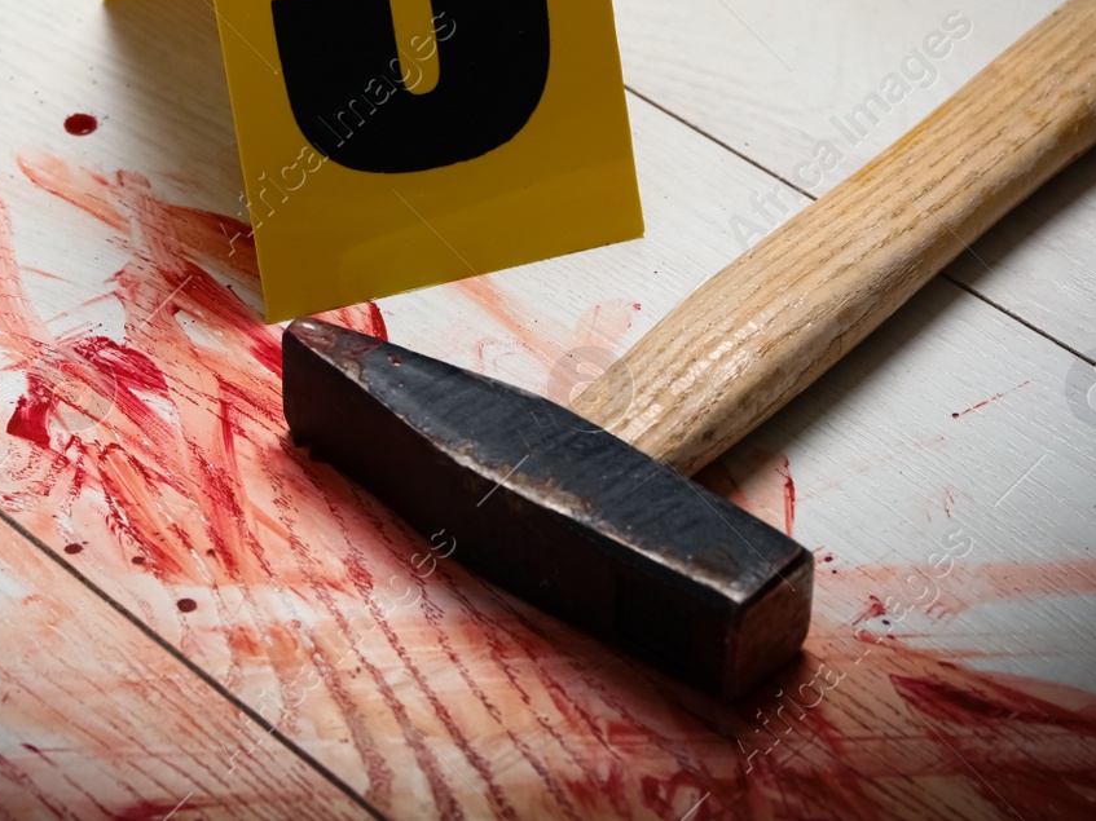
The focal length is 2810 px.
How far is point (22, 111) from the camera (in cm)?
55.9
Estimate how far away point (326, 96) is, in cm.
50.7
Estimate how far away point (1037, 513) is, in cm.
47.9
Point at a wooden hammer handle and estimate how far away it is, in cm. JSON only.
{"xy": [871, 238], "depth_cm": 49.1}
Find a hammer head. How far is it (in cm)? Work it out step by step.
Location: (553, 510)
Opposite edges: (284, 356), (797, 641)
Size in pixels = sqrt((797 - 284)^2 + (641 - 356)^2) = 587 px
Real size ≈ 9.4 cm
Depth = focal length * real size / size in pixels = 2810 * 9.4 / 587 = 45.0 cm
